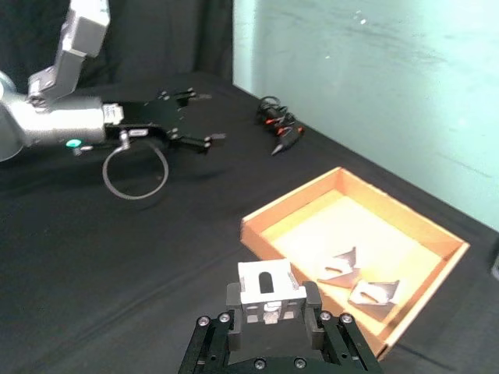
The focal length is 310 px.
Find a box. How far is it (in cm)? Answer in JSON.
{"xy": [335, 213], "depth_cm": 45.4}
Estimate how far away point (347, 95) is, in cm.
88.6
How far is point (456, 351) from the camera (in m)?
0.309
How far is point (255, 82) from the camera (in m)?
1.181
